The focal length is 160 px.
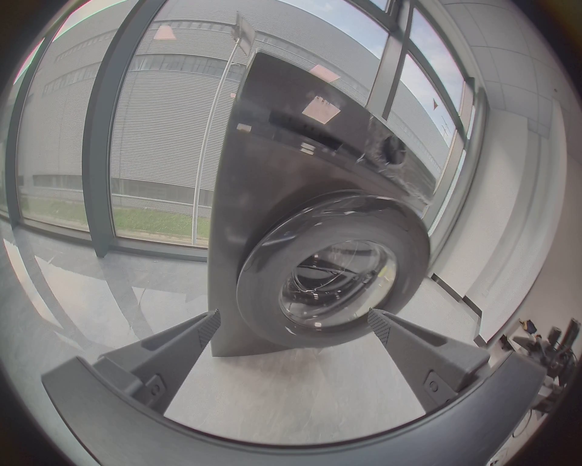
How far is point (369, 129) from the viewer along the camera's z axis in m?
0.226

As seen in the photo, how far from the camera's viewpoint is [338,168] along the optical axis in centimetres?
24.7

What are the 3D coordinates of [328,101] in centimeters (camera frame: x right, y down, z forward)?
(5.7, -19.4, 18.7)

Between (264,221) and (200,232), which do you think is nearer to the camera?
(264,221)

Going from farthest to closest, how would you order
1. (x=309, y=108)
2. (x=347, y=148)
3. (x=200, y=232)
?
(x=200, y=232), (x=347, y=148), (x=309, y=108)

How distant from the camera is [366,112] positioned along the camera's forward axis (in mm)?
214

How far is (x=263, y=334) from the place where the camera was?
36.1 cm

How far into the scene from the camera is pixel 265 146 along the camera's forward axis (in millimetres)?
198

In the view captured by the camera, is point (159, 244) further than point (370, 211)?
Yes

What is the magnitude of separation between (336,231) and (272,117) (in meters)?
0.194

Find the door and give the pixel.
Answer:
(332, 267)

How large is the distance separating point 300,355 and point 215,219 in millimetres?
676

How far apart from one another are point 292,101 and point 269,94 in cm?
3.1

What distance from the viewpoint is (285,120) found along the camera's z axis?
0.605ft

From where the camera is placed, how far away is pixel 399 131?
32.58 inches

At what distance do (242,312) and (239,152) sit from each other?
0.992ft

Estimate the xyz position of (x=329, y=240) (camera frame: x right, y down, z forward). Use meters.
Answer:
(0.067, 0.012, 0.261)

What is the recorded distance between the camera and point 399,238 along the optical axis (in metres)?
0.274
